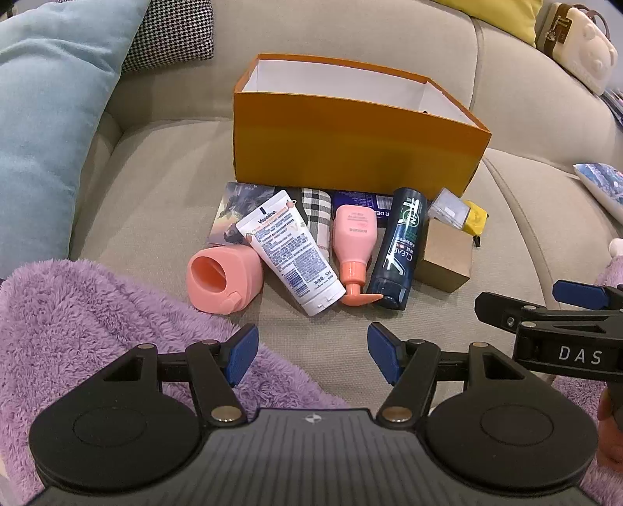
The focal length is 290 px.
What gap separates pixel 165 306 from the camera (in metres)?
0.194

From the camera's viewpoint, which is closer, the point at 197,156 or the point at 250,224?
the point at 250,224

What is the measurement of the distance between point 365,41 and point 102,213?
19.39 inches

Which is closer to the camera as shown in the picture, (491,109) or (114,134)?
(114,134)

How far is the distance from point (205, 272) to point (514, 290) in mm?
379

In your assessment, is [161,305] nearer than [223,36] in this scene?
Yes

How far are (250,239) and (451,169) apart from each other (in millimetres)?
239

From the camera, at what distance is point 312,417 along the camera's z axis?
0.060 m

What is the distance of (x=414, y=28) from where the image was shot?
1.230ft

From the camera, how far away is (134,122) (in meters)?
0.419

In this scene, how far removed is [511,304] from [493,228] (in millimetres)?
290

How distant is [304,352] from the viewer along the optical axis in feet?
0.855

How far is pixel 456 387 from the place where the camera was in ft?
0.792

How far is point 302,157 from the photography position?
0.943 ft

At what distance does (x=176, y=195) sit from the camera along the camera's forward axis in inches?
12.72

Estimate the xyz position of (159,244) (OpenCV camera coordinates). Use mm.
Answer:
(-170, -15, 286)

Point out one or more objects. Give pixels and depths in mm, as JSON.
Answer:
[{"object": "Vaseline tube", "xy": [290, 255], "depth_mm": 266}]

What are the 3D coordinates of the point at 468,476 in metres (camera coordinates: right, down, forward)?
(0.029, 0.041, 0.036)
